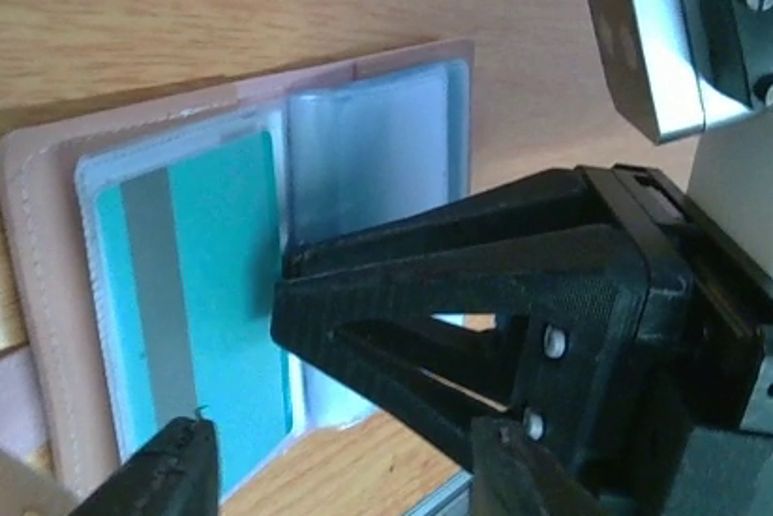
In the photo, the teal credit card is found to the left of the gripper.
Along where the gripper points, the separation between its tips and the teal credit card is 6.5 centimetres.
